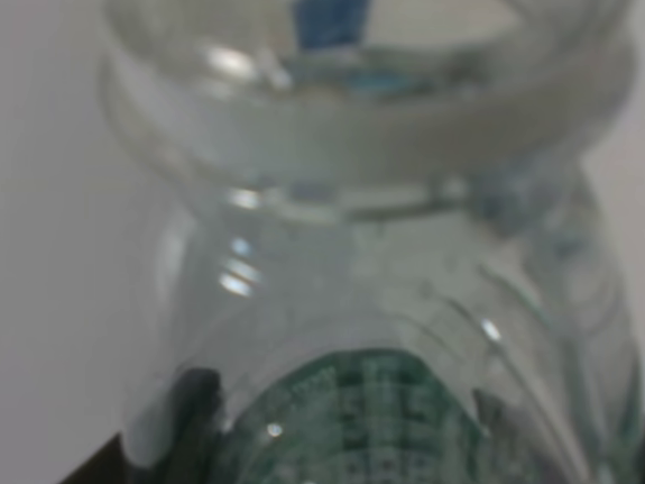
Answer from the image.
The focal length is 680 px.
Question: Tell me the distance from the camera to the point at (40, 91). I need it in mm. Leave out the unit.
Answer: 265

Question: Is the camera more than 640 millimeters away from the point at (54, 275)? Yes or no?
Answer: no

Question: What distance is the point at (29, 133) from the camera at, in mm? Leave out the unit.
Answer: 266

